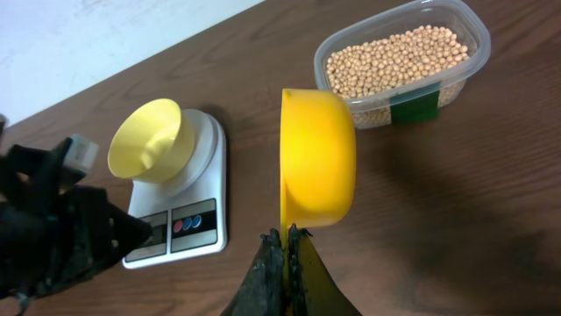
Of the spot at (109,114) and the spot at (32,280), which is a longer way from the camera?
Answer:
the spot at (109,114)
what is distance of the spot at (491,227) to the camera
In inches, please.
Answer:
9.6 inches
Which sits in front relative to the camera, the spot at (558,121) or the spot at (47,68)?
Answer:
the spot at (558,121)
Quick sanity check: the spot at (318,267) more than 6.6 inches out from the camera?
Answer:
no
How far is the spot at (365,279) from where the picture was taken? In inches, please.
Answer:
10.3 inches
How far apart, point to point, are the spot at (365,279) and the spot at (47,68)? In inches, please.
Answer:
31.1 inches
